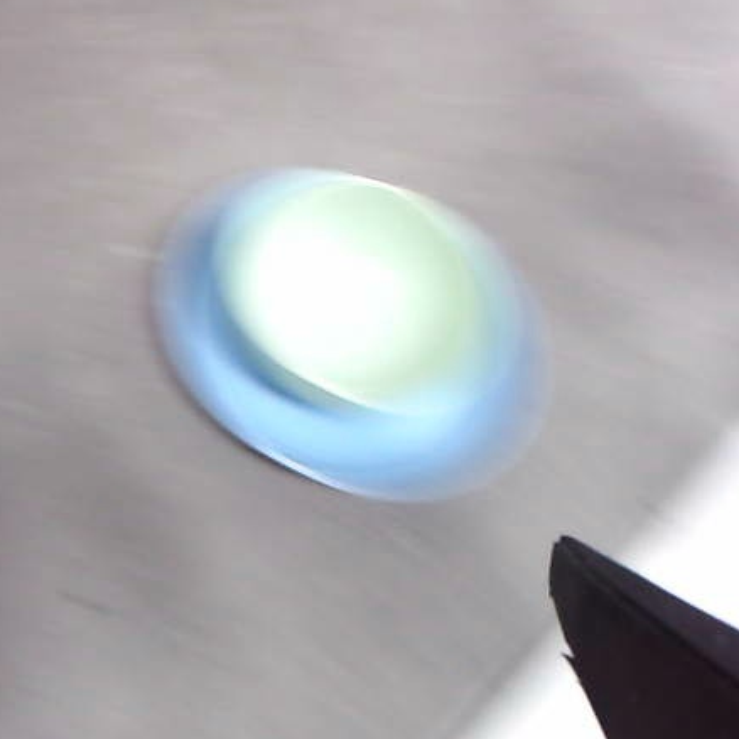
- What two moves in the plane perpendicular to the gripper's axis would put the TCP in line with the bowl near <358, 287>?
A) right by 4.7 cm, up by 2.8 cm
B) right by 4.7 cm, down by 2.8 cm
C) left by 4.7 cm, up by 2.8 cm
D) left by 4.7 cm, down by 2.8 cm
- B)
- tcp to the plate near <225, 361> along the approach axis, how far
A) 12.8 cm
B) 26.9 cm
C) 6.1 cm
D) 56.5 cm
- B)
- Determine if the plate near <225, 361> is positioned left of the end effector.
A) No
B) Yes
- B)
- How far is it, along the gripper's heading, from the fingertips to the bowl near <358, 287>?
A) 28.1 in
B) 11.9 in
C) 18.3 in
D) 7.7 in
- B)
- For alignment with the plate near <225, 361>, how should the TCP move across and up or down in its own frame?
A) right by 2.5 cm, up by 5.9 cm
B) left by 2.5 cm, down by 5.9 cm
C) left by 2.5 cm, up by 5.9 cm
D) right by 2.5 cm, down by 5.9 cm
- B)
